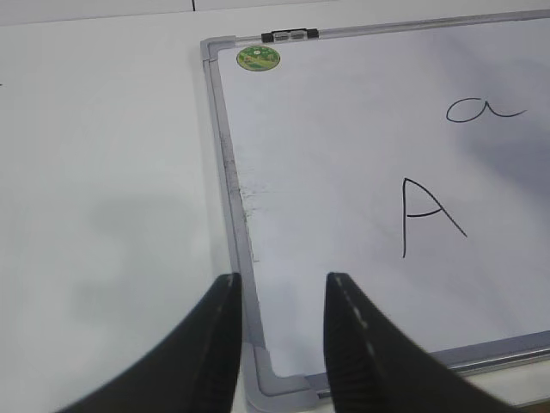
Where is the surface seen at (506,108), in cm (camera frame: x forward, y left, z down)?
(46.9, -25.4, -9.2)

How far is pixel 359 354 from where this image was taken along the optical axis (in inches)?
3.14

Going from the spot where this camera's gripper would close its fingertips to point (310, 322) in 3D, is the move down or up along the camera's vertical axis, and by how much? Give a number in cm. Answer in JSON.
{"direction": "down", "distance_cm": 6.0}

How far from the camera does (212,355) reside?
0.078 m

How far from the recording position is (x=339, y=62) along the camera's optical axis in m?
0.522

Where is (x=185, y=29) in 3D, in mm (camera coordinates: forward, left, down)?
(575, 122, -220)

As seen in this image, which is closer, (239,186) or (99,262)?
(99,262)

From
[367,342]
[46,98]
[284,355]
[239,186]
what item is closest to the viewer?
[367,342]

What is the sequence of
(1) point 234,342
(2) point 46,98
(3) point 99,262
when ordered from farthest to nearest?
(2) point 46,98 > (3) point 99,262 > (1) point 234,342

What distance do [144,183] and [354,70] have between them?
11.09 inches

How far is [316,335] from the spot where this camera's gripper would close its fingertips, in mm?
200

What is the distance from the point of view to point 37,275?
341mm

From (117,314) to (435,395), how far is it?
0.300m

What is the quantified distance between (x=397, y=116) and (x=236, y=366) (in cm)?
39.8

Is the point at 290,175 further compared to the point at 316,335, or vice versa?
the point at 290,175

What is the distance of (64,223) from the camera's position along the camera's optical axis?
1.225 feet

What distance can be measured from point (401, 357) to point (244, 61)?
19.18 inches

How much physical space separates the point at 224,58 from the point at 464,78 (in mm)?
287

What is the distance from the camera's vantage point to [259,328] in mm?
308

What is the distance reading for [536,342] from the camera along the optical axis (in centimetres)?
30.5

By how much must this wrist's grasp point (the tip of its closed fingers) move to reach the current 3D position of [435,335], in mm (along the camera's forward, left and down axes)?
(188, -113, 68)

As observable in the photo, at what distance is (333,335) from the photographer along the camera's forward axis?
10.4 cm

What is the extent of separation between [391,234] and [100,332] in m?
0.242

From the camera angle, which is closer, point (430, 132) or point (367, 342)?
point (367, 342)

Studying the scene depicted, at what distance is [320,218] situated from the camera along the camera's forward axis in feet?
1.223

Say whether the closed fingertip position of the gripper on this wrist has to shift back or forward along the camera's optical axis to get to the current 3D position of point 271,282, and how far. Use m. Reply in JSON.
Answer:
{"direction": "forward", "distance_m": 0.213}

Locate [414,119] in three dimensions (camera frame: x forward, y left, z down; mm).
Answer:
(457, -150, -79)
